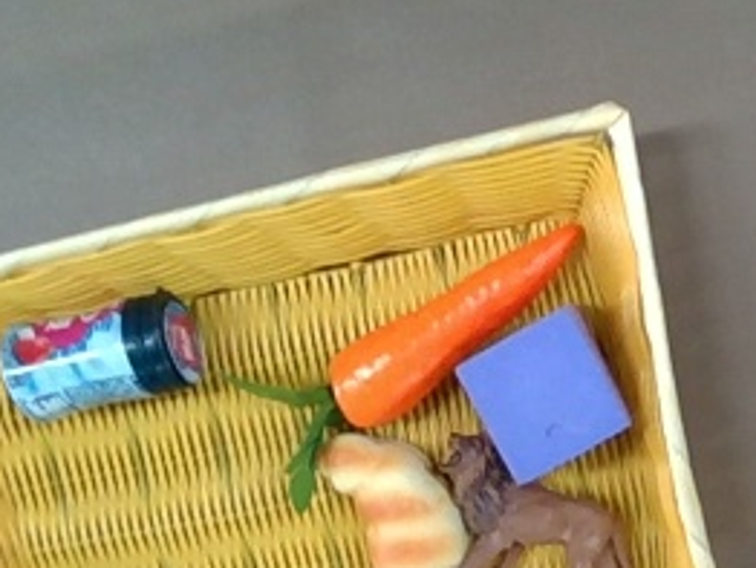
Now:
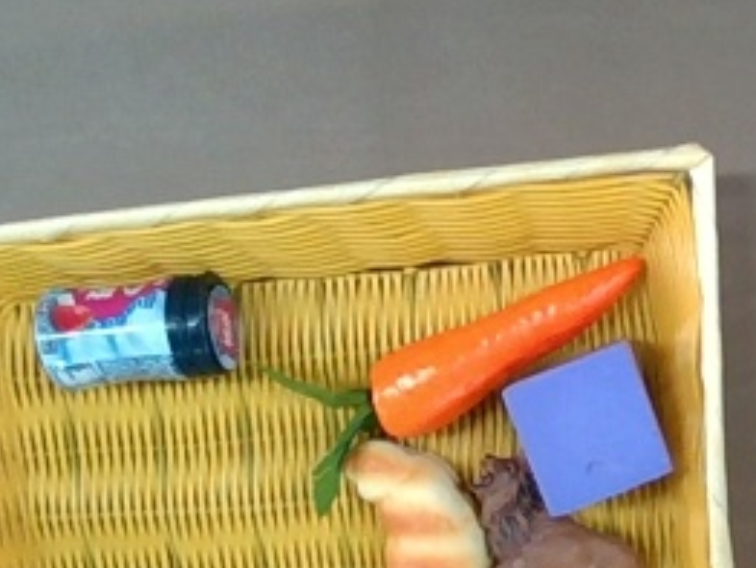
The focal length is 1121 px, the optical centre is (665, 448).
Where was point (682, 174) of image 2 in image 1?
[601, 134]
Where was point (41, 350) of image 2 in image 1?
[9, 385]
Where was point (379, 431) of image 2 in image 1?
[346, 424]
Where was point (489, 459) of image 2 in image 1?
[454, 438]
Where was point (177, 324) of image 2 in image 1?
[135, 344]
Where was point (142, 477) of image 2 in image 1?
[126, 498]
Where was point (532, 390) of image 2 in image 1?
[484, 364]
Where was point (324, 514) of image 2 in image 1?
[304, 512]
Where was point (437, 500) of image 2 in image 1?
[409, 483]
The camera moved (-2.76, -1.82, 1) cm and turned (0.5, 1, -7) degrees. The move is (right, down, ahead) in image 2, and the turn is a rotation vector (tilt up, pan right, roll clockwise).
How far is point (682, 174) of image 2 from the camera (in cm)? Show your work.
Match in image 1: (601, 134)
Lens distortion: small
With the camera's turn undone = (601, 134) rotated by (-0.5, -1, 7) degrees = (620, 138)
Parallax in x = 620 - 682 = -62 px
Pixels from centre = 620 - 665 = -45 px
Depth = (focal length × move right - pixels from centre × move ahead) / parallax = (1121 × (-2.76) - (-45) × 1) / (-62) = (-3093.96 - (-45)) / (-62) = -3048.96 / (-62) = 49.2 cm
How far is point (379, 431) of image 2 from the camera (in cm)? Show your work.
Match in image 1: (346, 424)
Lens distortion: small
With the camera's turn undone = (346, 424) rotated by (-0.5, -1, 7) degrees = (330, 394)
Parallax in x = 330 - 379 = -49 px
Pixels from centre = 330 - 665 = -335 px
Depth = (focal length × move right - pixels from centre × move ahead) / parallax = (1121 × (-2.76) - (-335) × 1) / (-49) = (-3093.96 - (-335)) / (-49) = -2758.96 / (-49) = 56.3 cm
